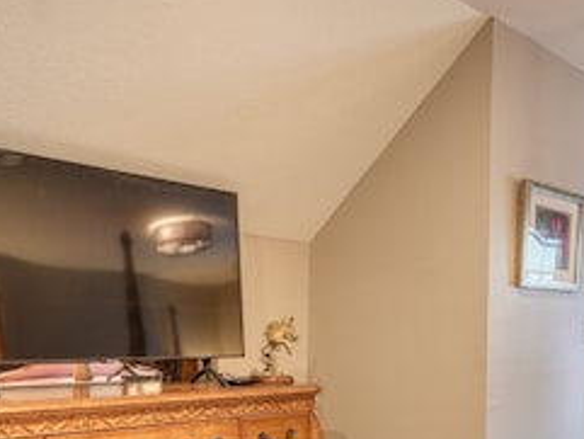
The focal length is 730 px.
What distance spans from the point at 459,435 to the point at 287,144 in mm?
1432

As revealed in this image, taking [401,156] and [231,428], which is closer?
[231,428]

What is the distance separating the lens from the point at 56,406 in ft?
7.09

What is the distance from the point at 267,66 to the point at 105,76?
0.60 m

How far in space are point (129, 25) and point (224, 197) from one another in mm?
806

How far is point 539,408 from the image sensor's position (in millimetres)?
3094

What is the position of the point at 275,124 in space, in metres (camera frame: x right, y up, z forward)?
(-0.05, 0.37, 3.14)

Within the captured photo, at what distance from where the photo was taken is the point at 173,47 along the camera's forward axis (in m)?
2.69

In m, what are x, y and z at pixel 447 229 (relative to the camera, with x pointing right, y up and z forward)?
(0.67, -0.05, 3.09)

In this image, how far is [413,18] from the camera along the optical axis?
2.97m

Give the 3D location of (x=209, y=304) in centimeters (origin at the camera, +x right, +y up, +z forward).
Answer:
(-32, -35, 297)

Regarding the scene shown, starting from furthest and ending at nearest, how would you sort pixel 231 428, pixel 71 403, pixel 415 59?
pixel 415 59
pixel 231 428
pixel 71 403

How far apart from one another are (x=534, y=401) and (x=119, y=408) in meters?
1.79

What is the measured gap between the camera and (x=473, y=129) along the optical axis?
307cm

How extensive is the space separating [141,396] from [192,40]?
1228mm

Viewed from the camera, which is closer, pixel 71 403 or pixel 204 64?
pixel 71 403

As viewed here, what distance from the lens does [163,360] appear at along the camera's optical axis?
286 centimetres

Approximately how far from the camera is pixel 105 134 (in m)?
2.84

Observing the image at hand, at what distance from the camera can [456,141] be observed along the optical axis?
3.13 metres

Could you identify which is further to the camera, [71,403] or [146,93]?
[146,93]

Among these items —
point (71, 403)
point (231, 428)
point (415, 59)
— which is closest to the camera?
point (71, 403)

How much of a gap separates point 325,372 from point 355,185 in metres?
0.92

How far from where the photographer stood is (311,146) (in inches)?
129
